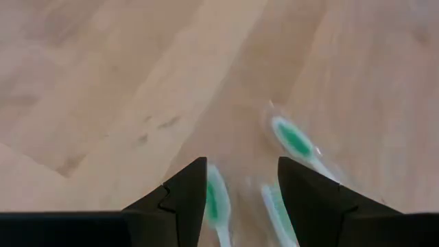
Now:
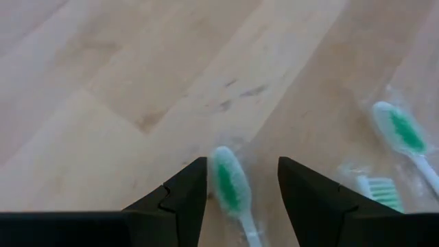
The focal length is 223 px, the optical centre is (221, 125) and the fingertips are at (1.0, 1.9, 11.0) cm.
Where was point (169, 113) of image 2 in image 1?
[90, 154]
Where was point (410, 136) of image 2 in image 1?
[301, 143]
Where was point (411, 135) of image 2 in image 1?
[302, 143]
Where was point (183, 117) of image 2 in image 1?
[104, 156]
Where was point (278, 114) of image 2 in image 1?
[192, 139]
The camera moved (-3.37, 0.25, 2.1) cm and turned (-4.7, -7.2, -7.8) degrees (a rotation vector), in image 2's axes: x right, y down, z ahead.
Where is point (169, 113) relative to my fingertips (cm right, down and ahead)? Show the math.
In image 1: (90, 154)
Lens distortion: small
Without the rotation = (90, 154) rotated by (4.7, 7.2, 7.8) degrees = (124, 119)
Disparity in x = 124 - 169 = -45 px
Pixels from centre = 124 - 221 = -97 px
Depth = (focal length · move right - pixels from centre · move ahead) / disparity = (223 · (-3.37) - (-97) · 2.1) / (-45) = (-751.51 - (-203.7)) / (-45) = -547.81 / (-45) = 12.2 cm
Right of the camera = (x - centre x) · depth / focal length = (169 - 221) · 12.2 / 223 = -2.8 cm
Down from the camera = (y - centre y) · depth / focal length = (113 - 125) · 12.2 / 223 = -0.7 cm
Offset = (right, down, depth) - fingertips = (-2.8, -0.7, 12.2) - (1.0, 1.9, 11.0) = (-3.8, -2.6, 1.2) cm
If I closed now, would that point be between the fingertips? no
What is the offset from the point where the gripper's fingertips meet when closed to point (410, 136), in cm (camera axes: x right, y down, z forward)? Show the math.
In image 1: (301, 143)
Lens distortion: small
Without the rotation = (301, 143) rotated by (4.7, 7.2, 7.8) degrees = (332, 138)
Disparity in x = 332 - 410 = -78 px
Pixels from centre = 332 - 221 = 111 px
Depth = (focal length · move right - pixels from centre · move ahead) / disparity = (223 · (-3.37) - 111 · 2.1) / (-78) = (-751.51 - 233.1) / (-78) = -984.61 / (-78) = 12.6 cm
Right of the camera = (x - centre x) · depth / focal length = (410 - 221) · 12.6 / 223 = 10.7 cm
Down from the camera = (y - centre y) · depth / focal length = (136 - 125) · 12.6 / 223 = 0.6 cm
Offset = (right, down, depth) - fingertips = (10.7, 0.6, 12.6) - (1.0, 1.9, 11.0) = (9.7, -1.3, 1.6) cm
If I closed now, would that point be between the fingertips? no
